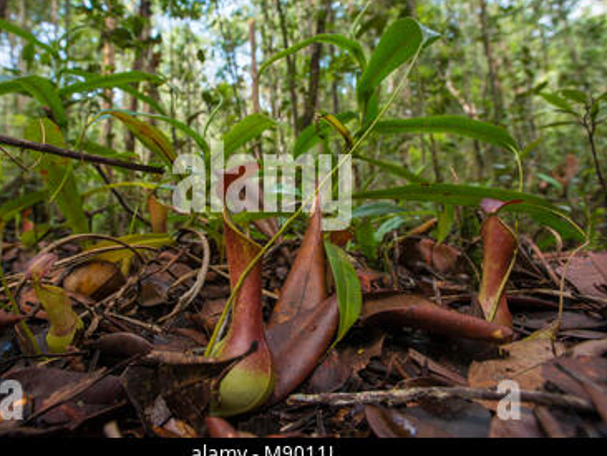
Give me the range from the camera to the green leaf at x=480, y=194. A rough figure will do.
Roughly 41 cm.

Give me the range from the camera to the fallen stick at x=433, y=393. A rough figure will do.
Roughly 30 cm.

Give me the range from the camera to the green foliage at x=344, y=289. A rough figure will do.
Roughly 34 cm.

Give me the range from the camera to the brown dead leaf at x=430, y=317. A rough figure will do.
Roughly 36 cm.

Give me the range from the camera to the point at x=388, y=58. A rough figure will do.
Roughly 41 cm.

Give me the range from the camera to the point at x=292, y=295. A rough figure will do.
Roughly 38 cm.

